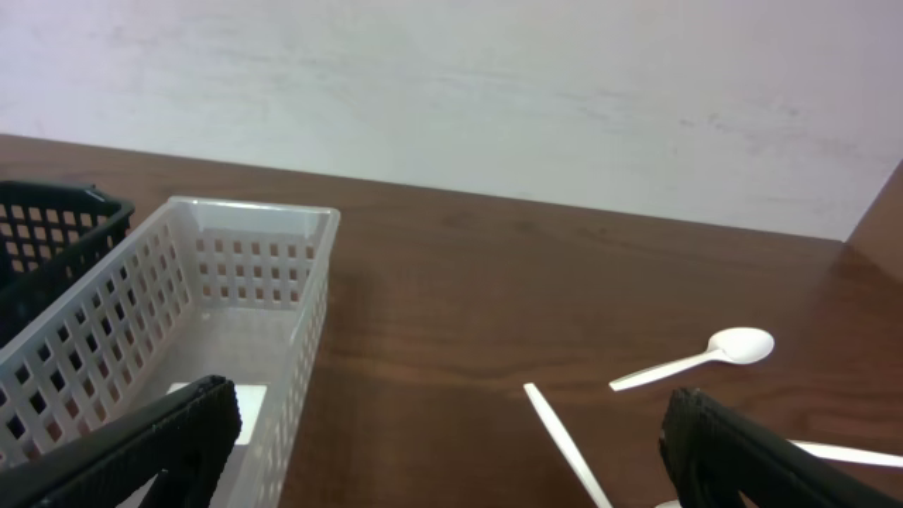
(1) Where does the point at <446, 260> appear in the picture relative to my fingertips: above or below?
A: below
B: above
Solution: B
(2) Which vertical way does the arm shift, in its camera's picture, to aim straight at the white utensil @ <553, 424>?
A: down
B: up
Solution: A
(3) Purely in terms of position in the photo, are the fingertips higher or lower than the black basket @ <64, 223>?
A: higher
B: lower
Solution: B
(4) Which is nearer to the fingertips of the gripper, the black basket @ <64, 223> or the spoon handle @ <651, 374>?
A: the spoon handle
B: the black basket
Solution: A
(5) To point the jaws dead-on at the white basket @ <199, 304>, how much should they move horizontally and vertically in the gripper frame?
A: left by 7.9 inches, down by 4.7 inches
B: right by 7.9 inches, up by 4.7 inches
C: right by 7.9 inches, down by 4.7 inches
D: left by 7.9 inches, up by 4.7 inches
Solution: A
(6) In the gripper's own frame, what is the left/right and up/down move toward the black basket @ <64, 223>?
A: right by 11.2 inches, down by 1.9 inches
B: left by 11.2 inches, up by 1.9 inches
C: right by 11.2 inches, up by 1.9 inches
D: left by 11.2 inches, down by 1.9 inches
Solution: D
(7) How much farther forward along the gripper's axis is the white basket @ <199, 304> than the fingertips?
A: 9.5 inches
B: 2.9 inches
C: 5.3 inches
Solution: A
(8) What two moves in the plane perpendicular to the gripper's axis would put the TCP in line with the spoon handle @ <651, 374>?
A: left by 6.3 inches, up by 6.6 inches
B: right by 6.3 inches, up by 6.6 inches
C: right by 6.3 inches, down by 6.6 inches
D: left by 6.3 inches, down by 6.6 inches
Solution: C
